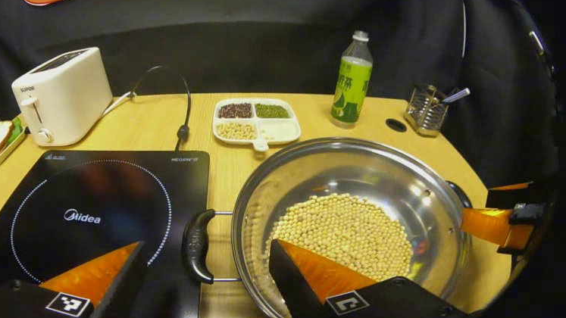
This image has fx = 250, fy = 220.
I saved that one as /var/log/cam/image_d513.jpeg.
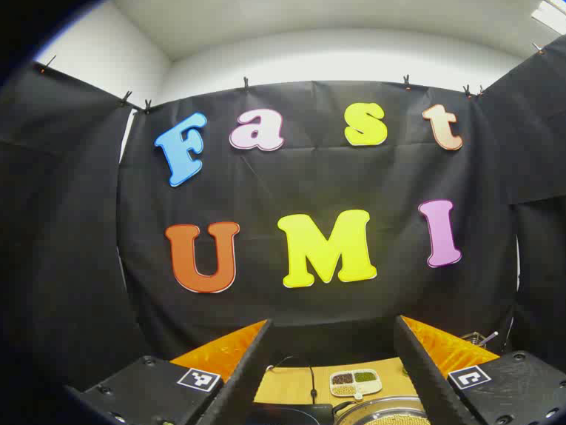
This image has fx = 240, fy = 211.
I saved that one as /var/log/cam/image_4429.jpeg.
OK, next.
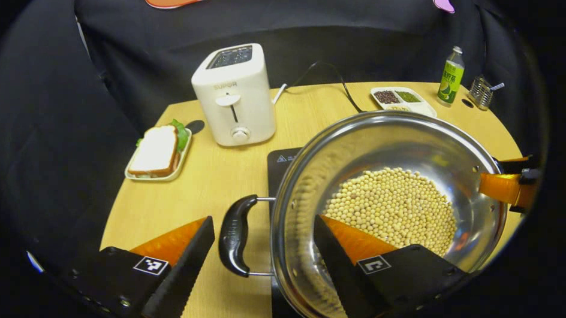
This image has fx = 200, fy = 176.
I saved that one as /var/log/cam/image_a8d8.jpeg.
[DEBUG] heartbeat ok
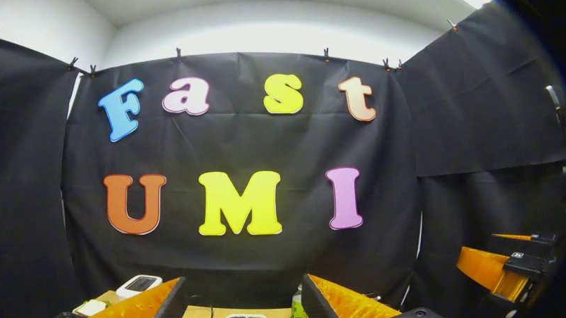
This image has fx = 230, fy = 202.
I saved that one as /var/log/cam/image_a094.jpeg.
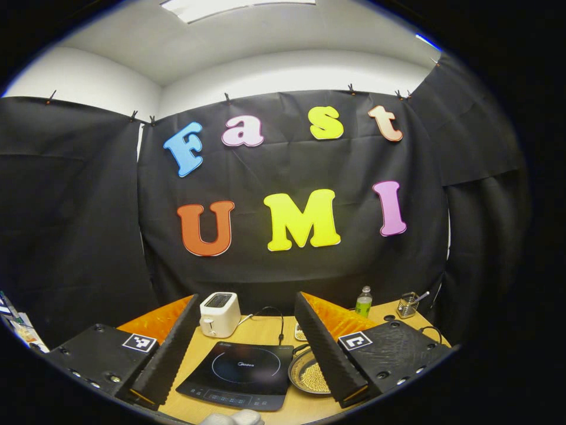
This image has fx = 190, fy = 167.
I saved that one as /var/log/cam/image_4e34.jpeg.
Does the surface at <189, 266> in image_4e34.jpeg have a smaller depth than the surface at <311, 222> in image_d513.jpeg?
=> No.
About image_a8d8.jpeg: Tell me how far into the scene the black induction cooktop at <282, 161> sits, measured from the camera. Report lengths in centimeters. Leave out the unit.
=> 27.2
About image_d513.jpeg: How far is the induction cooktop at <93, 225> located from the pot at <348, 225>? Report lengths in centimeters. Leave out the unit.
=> 28.5
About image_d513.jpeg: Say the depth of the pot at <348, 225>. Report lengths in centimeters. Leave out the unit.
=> 28.1
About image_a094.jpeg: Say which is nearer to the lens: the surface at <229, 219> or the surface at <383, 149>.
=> surface at <229, 219>
